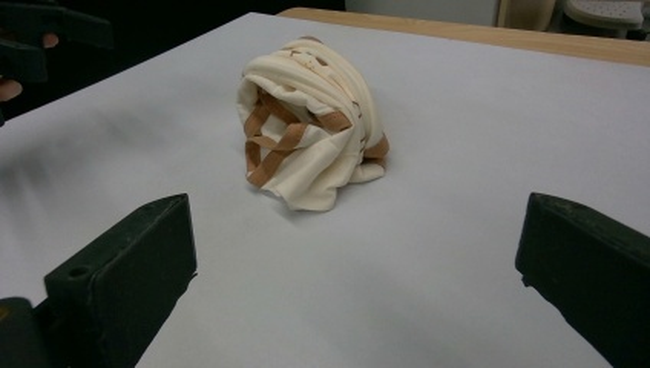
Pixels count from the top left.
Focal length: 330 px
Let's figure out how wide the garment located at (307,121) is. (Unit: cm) 9.6
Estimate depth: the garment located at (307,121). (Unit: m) 0.232
